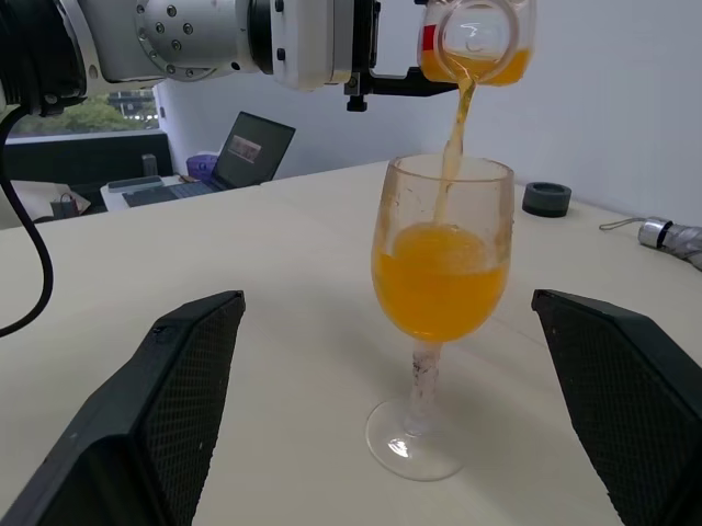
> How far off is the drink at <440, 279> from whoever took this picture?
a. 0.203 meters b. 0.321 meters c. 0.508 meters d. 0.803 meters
a
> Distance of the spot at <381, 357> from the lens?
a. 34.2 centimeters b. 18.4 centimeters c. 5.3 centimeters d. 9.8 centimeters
a
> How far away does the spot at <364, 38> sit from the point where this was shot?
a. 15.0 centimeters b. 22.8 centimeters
b
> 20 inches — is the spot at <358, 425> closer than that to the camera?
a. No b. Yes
b
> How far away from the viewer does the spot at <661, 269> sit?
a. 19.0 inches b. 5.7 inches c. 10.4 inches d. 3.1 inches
a
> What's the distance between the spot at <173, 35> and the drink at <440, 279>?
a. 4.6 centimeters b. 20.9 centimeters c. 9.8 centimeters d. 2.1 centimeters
b
